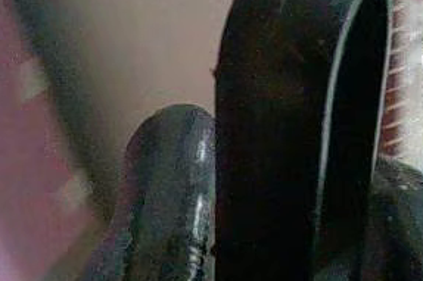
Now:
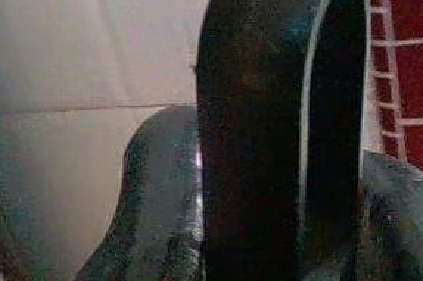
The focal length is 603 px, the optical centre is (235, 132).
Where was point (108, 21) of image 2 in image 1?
out of view
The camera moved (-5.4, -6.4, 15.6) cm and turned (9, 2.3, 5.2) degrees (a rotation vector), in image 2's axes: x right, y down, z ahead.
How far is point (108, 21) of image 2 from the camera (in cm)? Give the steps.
Same point in image 1: out of view, so can't triangulate
Estimated depth ≈ 41.8 cm
